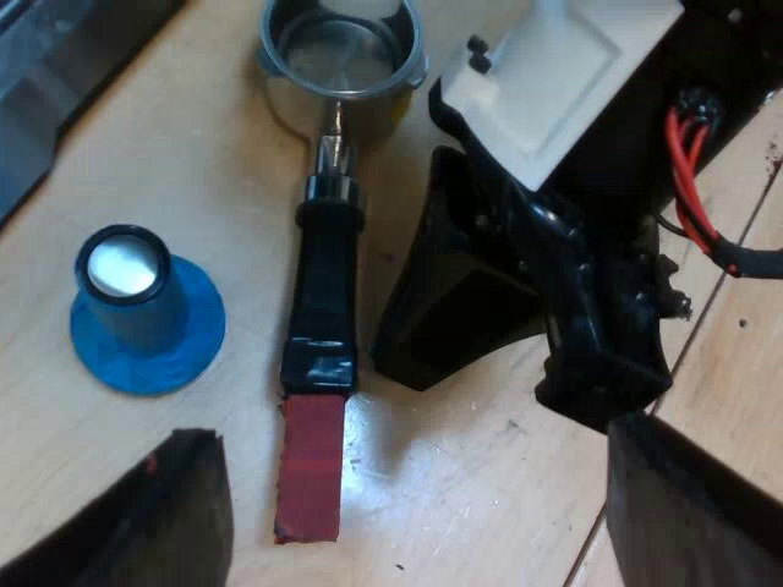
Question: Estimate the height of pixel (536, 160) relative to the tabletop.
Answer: 0.133 m

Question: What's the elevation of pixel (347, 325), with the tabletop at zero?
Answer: 0.027 m

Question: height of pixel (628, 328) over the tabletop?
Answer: 0.133 m

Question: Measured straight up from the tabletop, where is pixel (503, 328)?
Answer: 0.074 m

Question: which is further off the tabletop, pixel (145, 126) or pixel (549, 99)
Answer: pixel (549, 99)

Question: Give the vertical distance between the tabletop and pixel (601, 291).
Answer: 0.131 m

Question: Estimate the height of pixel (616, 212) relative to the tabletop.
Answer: 0.127 m

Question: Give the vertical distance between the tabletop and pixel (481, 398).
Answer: 0.000 m

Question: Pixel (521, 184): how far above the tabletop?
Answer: 0.128 m

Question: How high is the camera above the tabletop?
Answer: 0.273 m

